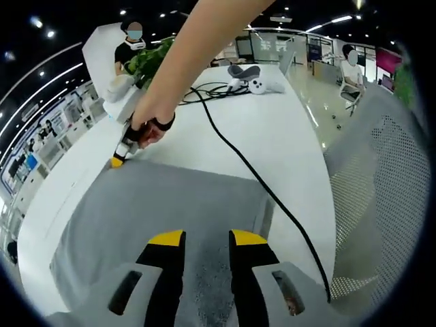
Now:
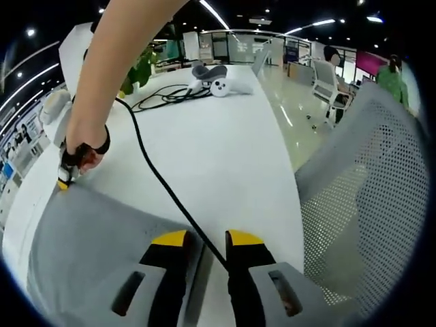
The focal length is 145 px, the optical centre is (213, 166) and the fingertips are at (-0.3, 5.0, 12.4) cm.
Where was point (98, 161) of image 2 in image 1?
[160, 137]
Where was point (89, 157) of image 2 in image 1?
[150, 133]
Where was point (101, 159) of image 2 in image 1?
[162, 135]
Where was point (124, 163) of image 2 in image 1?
[180, 146]
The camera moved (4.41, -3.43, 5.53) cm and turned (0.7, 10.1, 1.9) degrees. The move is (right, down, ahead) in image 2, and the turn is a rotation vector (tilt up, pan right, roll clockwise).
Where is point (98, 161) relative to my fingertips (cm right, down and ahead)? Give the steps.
Same point in image 1: (160, 137)
Lens distortion: too large to triangulate
Estimated depth ≈ 18.7 cm
Right of the camera ≈ -19.5 cm
Down from the camera ≈ -0.7 cm
Offset = (right, down, depth) - fingertips = (-19.5, -0.7, 18.7) - (-0.3, 5.0, 12.4) = (-19.2, -5.7, 6.3) cm
Is that point where the fingertips would close? no
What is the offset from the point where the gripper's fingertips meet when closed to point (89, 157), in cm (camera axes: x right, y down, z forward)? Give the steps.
Same point in image 1: (150, 133)
Lens distortion: too large to triangulate
Estimated depth ≈ 17.8 cm
Right of the camera ≈ -21.1 cm
Down from the camera ≈ -1.5 cm
Offset = (right, down, depth) - fingertips = (-21.1, -1.5, 17.8) - (-0.3, 5.0, 12.4) = (-20.8, -6.5, 5.4) cm
Is that point where the fingertips would close? no
